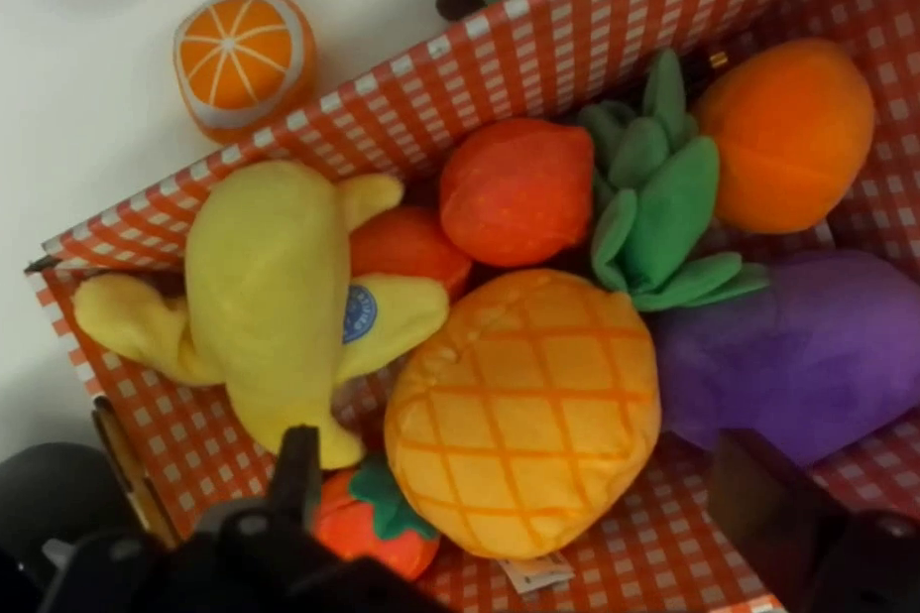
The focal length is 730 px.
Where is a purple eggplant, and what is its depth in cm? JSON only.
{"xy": [815, 348], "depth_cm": 21.0}
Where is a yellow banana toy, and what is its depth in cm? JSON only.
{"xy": [269, 298], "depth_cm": 19.7}
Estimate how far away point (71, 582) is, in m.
0.10
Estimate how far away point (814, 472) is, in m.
0.23
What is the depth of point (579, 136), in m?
0.23
